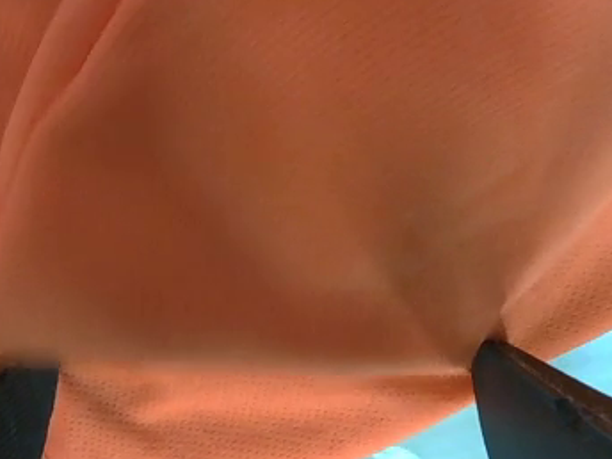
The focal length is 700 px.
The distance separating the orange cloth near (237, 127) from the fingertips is 6 cm.
